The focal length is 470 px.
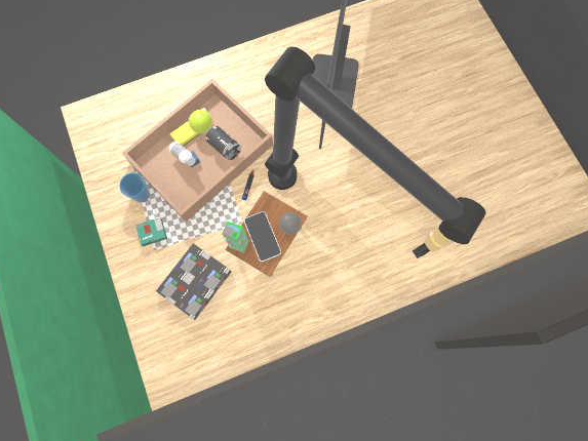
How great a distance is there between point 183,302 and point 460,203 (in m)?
0.861

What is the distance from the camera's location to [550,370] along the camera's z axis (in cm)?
216.2

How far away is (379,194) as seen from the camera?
1.579 meters

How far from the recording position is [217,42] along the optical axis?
265.1 cm

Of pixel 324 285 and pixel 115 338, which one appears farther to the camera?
pixel 115 338

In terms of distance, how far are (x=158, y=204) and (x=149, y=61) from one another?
1.391 meters

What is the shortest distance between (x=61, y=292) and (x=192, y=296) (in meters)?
0.437

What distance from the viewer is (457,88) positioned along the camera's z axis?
169.1 cm

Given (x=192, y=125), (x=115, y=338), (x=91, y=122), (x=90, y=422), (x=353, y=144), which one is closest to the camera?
(x=353, y=144)

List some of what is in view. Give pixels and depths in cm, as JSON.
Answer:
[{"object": "monitor", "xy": [351, 65], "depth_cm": 170.6}, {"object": "box", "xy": [235, 236], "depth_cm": 125.6}, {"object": "bottle", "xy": [182, 153], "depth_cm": 152.0}, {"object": "ball", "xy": [289, 223], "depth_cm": 137.9}]

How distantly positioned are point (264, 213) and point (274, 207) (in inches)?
1.55

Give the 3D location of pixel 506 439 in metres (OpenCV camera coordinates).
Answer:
(0.939, 0.969, 2.080)

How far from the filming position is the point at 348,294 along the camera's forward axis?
1484mm

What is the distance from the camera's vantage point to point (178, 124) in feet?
5.385

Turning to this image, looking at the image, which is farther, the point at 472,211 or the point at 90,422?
the point at 90,422

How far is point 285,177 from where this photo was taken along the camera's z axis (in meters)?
1.536

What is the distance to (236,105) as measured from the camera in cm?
158.7

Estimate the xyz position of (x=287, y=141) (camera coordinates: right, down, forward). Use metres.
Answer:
(-0.016, -0.212, 1.254)
